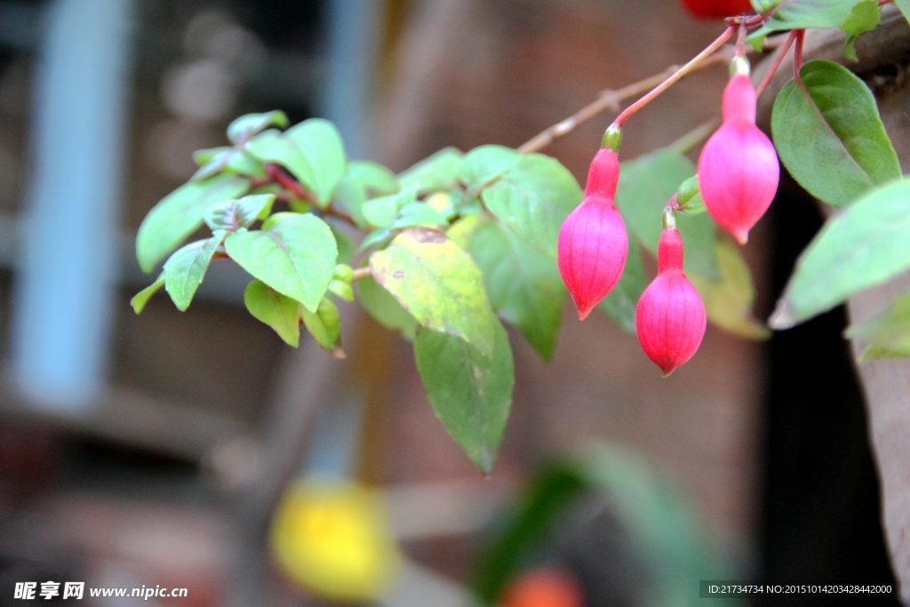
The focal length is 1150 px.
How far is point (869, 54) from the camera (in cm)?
26.7
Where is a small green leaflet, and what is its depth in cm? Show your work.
Position in the image: (468, 388)
Edge pixels: (447, 334), (492, 467)
Size in pixels = sqrt((492 - 447)^2 + (467 - 334)^2) = 140 px
Actual size ≈ 3.3 cm
Distance = focal length * actual size / size in pixels = 1150 * 3.3 / 140 = 27.1 cm
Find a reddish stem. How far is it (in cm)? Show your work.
Position in the image: (674, 76)
Edge pixels: (614, 123), (736, 27)
Size in pixels = sqrt((736 - 614)^2 + (123 - 27)^2) = 155 px
Actual size ≈ 3.2 cm
Distance = focal length * actual size / size in pixels = 1150 * 3.2 / 155 = 23.7 cm
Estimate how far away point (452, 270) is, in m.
0.25
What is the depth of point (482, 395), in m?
0.27
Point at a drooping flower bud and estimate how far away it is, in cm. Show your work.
Position in the image: (594, 237)
Edge pixels: (582, 319), (606, 148)
Size in pixels = sqrt((606 - 582)^2 + (319 - 148)^2) = 173 px
Actual size ≈ 3.5 cm
Distance = focal length * actual size / size in pixels = 1150 * 3.5 / 173 = 23.3 cm
